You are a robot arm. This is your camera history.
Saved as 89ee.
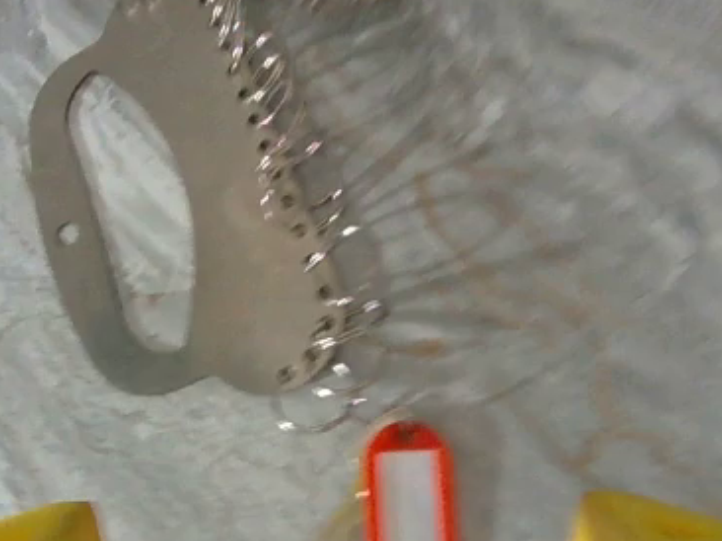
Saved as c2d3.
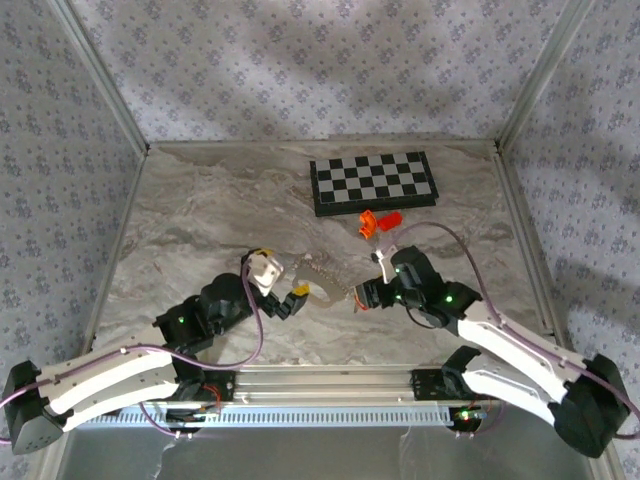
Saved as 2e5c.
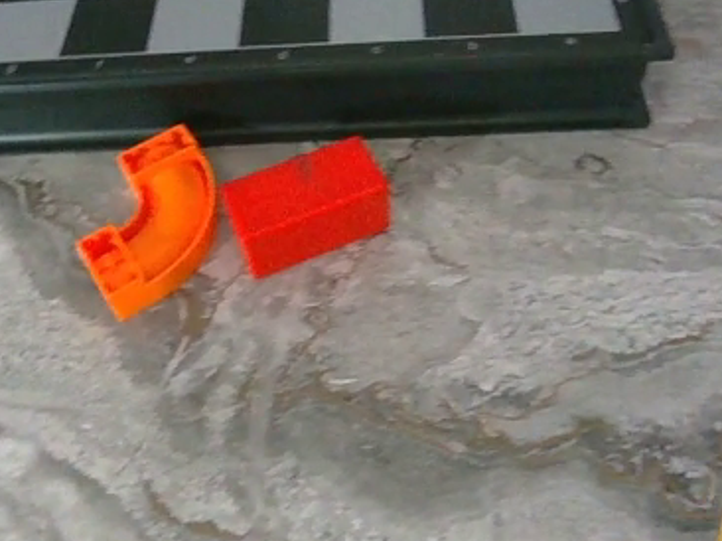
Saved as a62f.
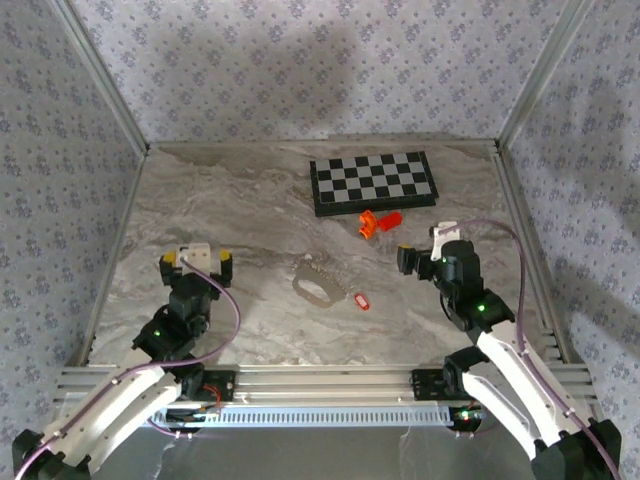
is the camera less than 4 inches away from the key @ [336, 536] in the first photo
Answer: No
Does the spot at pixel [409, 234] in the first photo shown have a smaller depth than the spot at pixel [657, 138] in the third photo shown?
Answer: Yes
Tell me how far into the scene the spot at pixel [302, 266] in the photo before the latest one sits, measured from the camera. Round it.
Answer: 12 inches
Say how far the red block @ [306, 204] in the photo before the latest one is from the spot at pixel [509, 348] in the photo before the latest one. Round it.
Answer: 4 inches
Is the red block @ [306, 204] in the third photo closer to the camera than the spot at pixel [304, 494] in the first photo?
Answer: No
